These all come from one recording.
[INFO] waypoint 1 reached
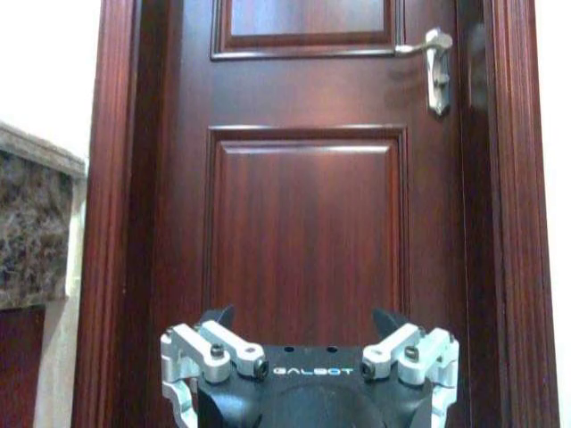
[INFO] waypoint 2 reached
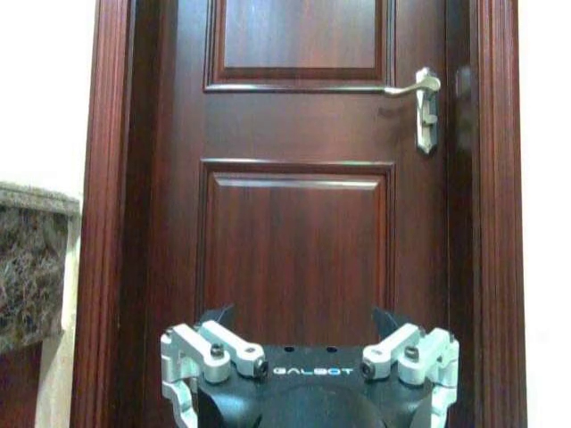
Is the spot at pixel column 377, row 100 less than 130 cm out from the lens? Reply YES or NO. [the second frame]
YES
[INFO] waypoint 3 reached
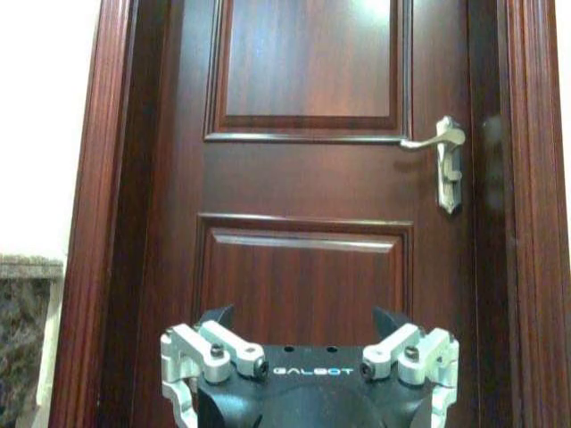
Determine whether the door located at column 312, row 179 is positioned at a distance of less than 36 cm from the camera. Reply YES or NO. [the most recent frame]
NO
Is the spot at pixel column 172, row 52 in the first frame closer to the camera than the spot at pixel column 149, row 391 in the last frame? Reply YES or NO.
NO
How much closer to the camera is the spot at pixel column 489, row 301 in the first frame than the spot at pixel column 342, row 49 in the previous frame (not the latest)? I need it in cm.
16 cm
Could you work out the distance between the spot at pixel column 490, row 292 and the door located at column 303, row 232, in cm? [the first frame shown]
35 cm
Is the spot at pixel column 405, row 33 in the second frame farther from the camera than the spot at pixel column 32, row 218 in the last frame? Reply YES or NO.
YES
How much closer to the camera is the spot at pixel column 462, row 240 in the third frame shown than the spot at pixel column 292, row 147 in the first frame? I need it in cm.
9 cm
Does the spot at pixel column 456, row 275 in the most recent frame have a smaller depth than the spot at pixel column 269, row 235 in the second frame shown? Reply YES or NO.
YES
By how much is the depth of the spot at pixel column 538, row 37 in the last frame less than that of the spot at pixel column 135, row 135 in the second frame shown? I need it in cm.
13 cm
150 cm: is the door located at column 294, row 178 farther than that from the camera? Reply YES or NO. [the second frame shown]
NO
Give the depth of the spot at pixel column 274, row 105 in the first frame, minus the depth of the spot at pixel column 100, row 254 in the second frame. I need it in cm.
10 cm
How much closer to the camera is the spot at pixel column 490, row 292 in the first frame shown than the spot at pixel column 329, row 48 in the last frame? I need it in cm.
12 cm
